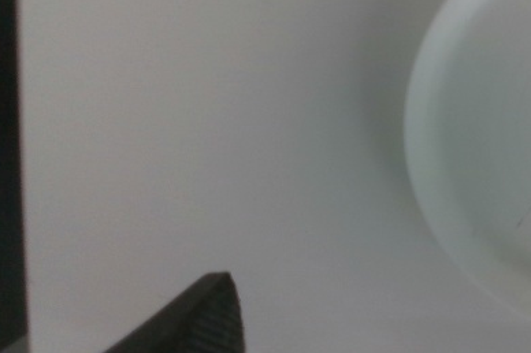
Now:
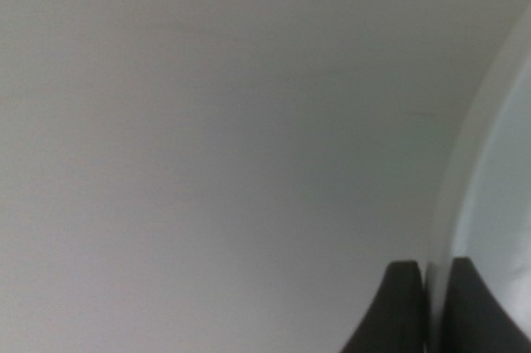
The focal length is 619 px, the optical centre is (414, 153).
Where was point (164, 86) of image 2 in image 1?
[369, 77]
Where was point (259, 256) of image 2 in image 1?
[406, 162]
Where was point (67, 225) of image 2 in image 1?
[325, 142]
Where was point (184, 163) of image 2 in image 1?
[375, 113]
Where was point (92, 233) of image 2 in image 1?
[334, 146]
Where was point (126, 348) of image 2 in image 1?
[343, 208]
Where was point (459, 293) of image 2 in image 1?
on the gripper
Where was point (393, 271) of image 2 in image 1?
on the gripper
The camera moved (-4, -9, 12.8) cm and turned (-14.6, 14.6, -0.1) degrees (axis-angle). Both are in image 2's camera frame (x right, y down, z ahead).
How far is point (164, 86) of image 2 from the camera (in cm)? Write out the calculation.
In image 1: (369, 77)
Lens distortion: small
With the camera's turn undone = (369, 77) rotated by (14.6, -14.6, 0.1) degrees = (194, -103)
Shift in y = -103 − 86 = -189 px
Pixels from centre = -103 − 153 = -256 px
Depth = (focal length × move down − pixels from centre × move ahead) / shift = (619 × (-9) − (-256) × 12.8) / (-189) = (-5571 − (-3276.8)) / (-189) = -2294.2 / (-189) = 12.1 cm
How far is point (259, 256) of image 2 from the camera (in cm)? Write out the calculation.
In image 1: (406, 162)
Lens distortion: small
With the camera's turn undone = (406, 162) rotated by (14.6, -14.6, 0.1) degrees = (241, -2)
Shift in y = -2 − 256 = -258 px
Pixels from centre = -2 − 153 = -155 px
Depth = (focal length × move down − pixels from centre × move ahead) / shift = (619 × (-9) − (-155) × 12.8) / (-258) = (-5571 − (-1984)) / (-258) = -3587 / (-258) = 13.9 cm
